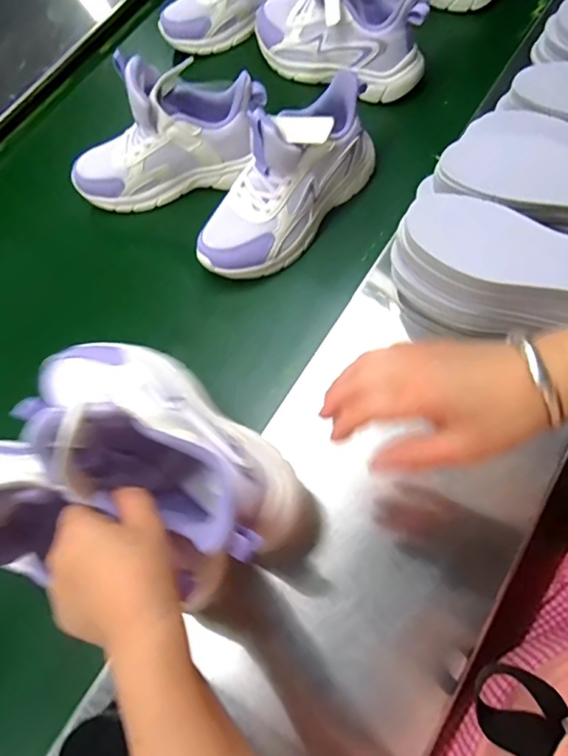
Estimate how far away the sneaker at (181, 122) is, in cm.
57.6
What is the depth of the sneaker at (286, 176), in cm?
52.7
